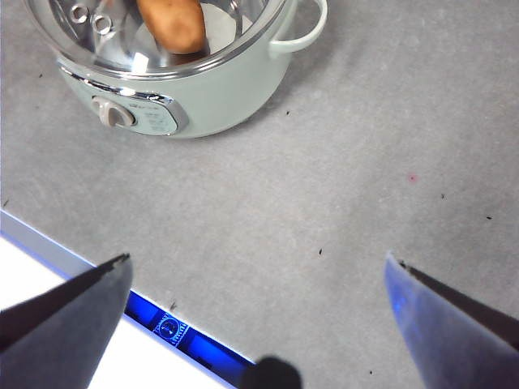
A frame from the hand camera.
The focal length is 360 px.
### In the gripper's own coordinates, how far up or down is the potato from its approach axis, in cm?
up by 9.6 centimeters

### Compared with the jaws, is the potato on the left or the right?
left

### Would the gripper still be short of the potato after advancing 10 centimeters in the direction it points? Yes or no?
yes

